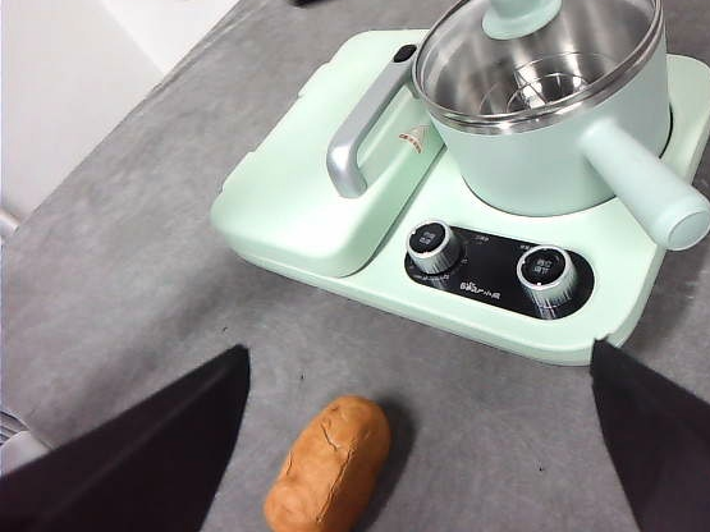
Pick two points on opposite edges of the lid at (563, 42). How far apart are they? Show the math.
Actual size ~ 15.5 cm
Edge pixels: (418, 53), (660, 36)
Size in the image = sqrt((660 - 418)**2 + (53 - 36)**2) = 243 px
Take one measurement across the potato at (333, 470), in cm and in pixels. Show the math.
Actual size ~ 5.8 cm
Edge pixels: (291, 450), (372, 490)
Size in the image = sqrt((372 - 291)**2 + (490 - 450)**2) = 90 px
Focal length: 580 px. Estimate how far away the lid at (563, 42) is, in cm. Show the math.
Depth = focal length * actual size / size in the image = 580 * 15.5 / 243 = 37.0 cm
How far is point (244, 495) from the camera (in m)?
0.409
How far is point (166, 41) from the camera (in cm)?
139.8
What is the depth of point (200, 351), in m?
0.513
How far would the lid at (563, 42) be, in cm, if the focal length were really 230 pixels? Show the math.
Depth = focal length * actual size / size in the image = 230 * 15.5 / 243 = 14.7 cm
